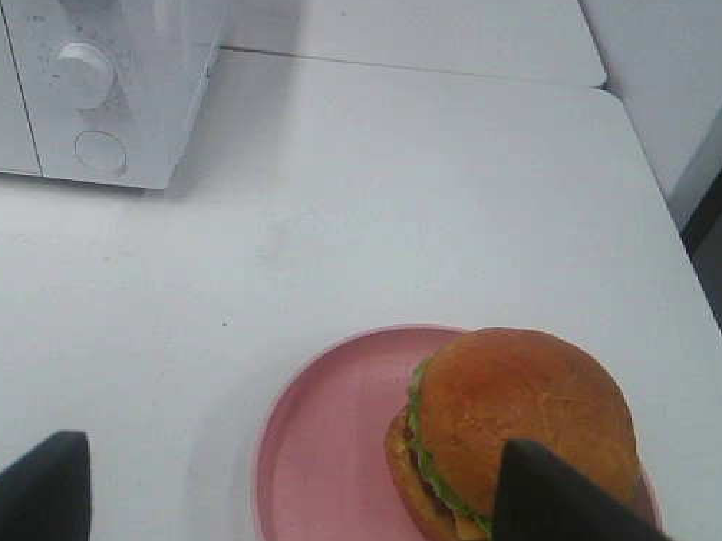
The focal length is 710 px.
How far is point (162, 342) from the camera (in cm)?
44.9
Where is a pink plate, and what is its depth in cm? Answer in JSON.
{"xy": [330, 514], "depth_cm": 37.0}
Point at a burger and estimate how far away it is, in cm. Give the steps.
Position in the image: (516, 414)
Endpoints: (393, 477), (627, 405)
Apparent span = √((627 − 393)² + (477 − 405)²) = 245 px
Physical span ≈ 11.6 cm
Depth = focal length × physical span / apparent span = 710 × 11.6 / 245 = 33.6 cm
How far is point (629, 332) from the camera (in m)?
0.48
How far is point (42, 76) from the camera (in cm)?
46.6
